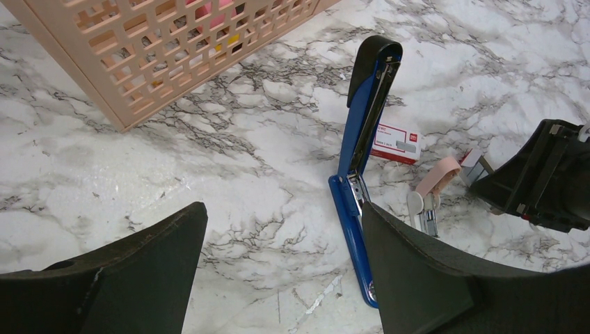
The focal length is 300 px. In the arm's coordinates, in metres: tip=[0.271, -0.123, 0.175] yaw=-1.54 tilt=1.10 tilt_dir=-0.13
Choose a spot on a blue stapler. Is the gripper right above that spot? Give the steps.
Blue stapler: at (378, 60)
Spot straight below the gripper: (239, 221)
Gap right in the image ~ 0.077 m
Gap up in the image ~ 0.112 m
Image right, in the arm's axes = (cos(yaw), sin(yaw)) = (cos(-1.54), sin(-1.54)) = (0.031, -1.000)
Image up, in the arm's axes = (-sin(yaw), cos(yaw)) = (1.000, 0.031)
Move = gap right * image right + gap up * image up = 0.077 * (0.031, -1.000) + 0.112 * (1.000, 0.031) = (0.114, -0.074) m
Target = tip + move = (0.271, -0.123) + (0.114, -0.074) = (0.385, -0.197) m
Distance to move = sqrt(0.114**2 + (-0.074)**2) = 0.136 m
Lined up (within 0.02 m)? 0.136 >= 0.02, so no
